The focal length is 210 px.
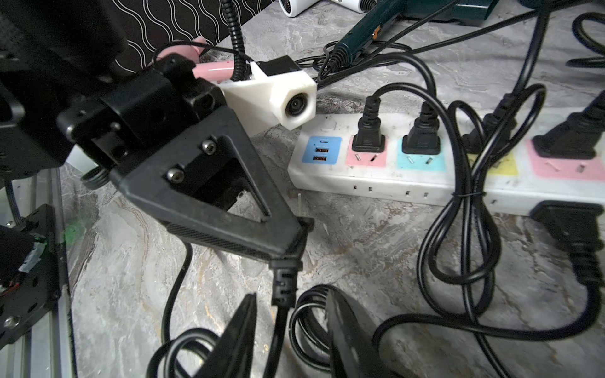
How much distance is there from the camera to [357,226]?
18.8cm

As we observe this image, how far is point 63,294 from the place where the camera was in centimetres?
24.2

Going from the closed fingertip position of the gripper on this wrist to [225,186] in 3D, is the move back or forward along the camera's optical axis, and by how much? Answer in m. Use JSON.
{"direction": "forward", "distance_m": 0.034}

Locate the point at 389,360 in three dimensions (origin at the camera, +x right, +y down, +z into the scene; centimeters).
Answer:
(6.2, 10.6, 13.6)

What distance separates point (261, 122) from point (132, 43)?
20.58 inches

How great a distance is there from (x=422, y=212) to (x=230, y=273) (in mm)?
179

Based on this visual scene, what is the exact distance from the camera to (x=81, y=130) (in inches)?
3.56

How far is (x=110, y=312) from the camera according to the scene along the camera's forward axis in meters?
0.21

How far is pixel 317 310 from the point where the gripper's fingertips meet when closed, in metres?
0.08

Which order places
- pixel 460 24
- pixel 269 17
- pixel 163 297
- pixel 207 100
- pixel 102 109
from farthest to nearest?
pixel 269 17 → pixel 460 24 → pixel 163 297 → pixel 207 100 → pixel 102 109

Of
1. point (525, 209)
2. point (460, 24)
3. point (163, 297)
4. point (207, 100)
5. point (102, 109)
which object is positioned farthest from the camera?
point (460, 24)

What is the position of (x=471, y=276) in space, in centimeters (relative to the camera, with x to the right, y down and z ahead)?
(9.9, 4.7, 11.7)

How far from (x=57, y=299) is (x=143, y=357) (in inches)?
5.93

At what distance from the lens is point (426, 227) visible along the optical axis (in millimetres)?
172

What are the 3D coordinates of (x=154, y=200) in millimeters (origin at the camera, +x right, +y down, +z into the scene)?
(-59, 6, 90)

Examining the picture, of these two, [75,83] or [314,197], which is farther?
[314,197]

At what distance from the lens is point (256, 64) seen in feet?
0.54

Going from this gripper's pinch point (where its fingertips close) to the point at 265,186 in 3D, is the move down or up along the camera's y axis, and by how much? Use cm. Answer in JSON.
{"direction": "up", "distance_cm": 5.0}

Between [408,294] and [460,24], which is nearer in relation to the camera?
[408,294]

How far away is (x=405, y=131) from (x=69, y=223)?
455 millimetres

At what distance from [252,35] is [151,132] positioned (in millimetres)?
499

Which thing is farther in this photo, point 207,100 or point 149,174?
point 207,100

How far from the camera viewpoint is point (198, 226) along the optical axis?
0.297 feet

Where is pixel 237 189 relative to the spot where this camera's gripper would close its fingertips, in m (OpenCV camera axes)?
(-0.039, -0.048, 0.037)

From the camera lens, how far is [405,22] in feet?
1.12

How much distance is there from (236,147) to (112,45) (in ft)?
0.24

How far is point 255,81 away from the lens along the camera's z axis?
146mm
